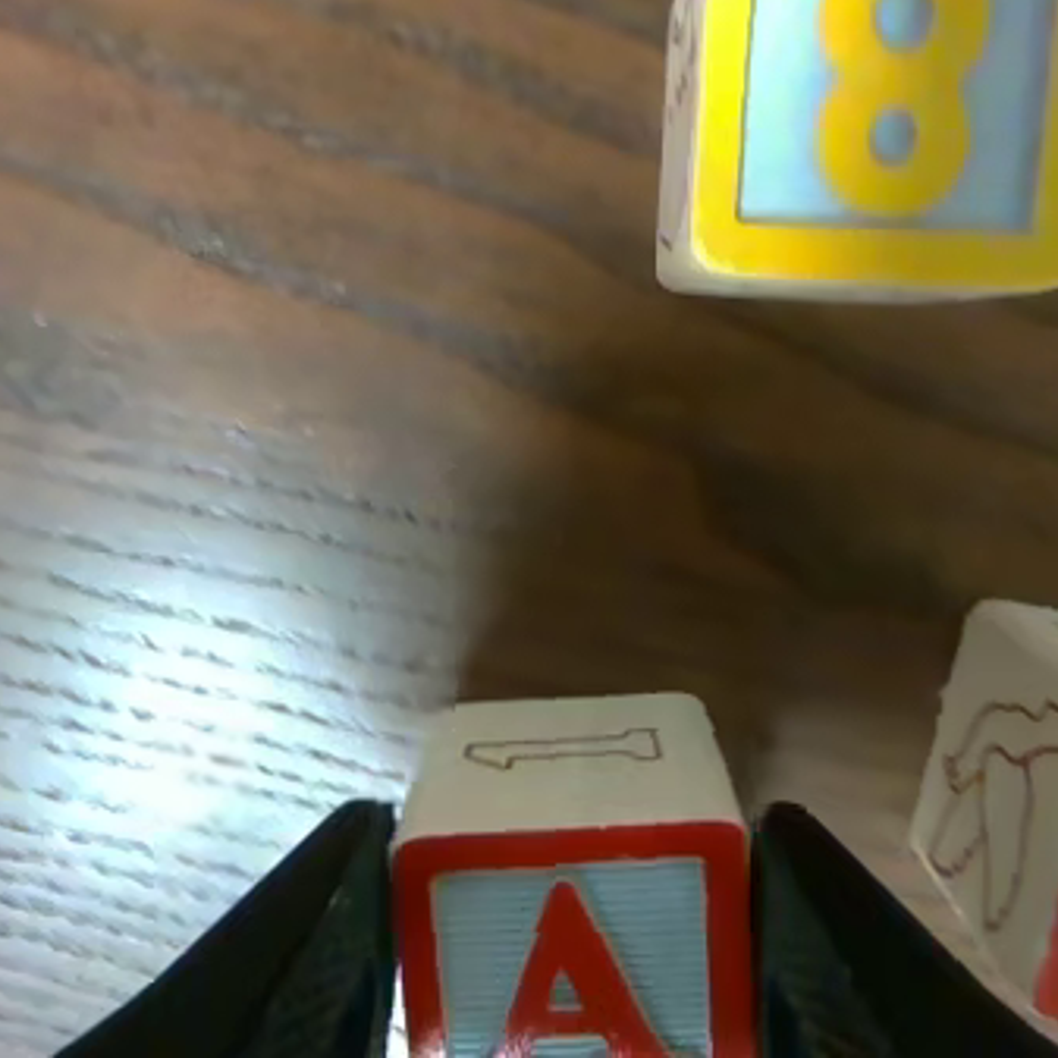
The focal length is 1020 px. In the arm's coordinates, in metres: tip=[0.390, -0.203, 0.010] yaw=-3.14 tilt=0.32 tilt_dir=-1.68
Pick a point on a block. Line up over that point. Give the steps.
Block: pixel (572, 899)
Where the gripper would land: (553, 855)
Offset right in the picture ≈ 0.002 m
Offset up in the picture ≈ 0.003 m
Picture right, in the arm's axes = (cos(yaw), sin(yaw)) = (cos(-3.14), sin(-3.14)) = (-1.000, -0.002)
Picture up, in the arm's axes = (-sin(yaw), cos(yaw)) = (0.002, -1.000)
Move = offset right · picture right + offset up · picture up = 0.002 · (-1.000, -0.002) + 0.003 · (0.002, -1.000) = (-0.002, -0.003) m
Goal = tip + move = (0.390, -0.203) + (-0.002, -0.003) = (0.388, -0.206) m
Length of the move = √((-0.002)² + (-0.003)²) = 0.004 m
Lined up before moving (within 0.02 m)? 0.004 < 0.02, so yes
